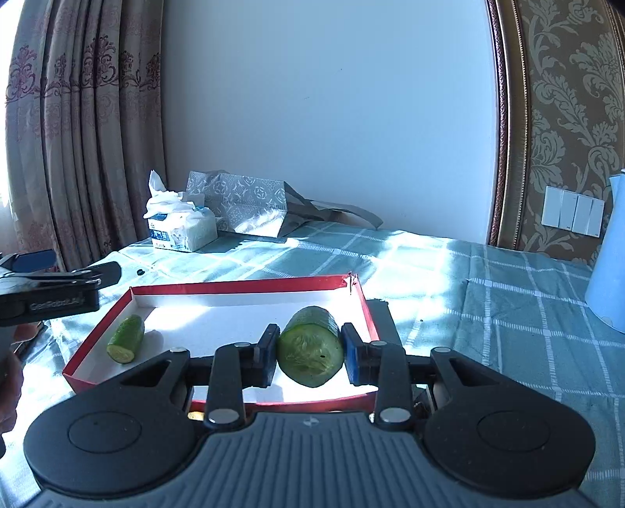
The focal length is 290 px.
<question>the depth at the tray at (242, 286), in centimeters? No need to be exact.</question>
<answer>Approximately 37 cm</answer>
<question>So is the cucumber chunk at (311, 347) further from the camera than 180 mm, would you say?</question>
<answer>No</answer>
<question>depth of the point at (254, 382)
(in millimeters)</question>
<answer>Approximately 93 mm</answer>
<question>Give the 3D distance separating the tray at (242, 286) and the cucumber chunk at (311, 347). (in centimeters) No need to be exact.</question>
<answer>Approximately 27 cm</answer>
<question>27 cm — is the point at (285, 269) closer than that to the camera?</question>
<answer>No</answer>
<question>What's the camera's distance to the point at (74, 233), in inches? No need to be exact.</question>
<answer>Approximately 32 in</answer>
